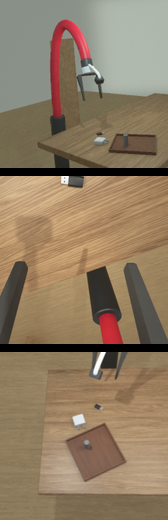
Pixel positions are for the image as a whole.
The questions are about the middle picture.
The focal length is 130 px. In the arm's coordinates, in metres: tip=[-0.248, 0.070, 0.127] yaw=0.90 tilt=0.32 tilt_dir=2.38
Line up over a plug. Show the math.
Plug: pixel (73, 180)
Where the gripper would land: (73, 212)
Offset right in the image ≈ -0.001 m
Offset up in the image ≈ 0.053 m
Image right, in the arm's axes = (cos(yaw), sin(yaw)) = (cos(0.90), sin(0.90)) = (0.622, 0.783)
Image up, in the arm's axes = (-sin(yaw), cos(yaw)) = (-0.783, 0.622)
Move = offset right · image right + offset up · image up = -0.001 · (0.622, 0.783) + 0.053 · (-0.783, 0.622) = (-0.042, 0.032) m
Target = tip + move = (-0.248, 0.070) + (-0.042, 0.032) = (-0.290, 0.102) m
Distance to move = √((-0.042)² + 0.032²) = 0.053 m
Already lined up (within 0.02 m)? 0.053 ≥ 0.02, so no
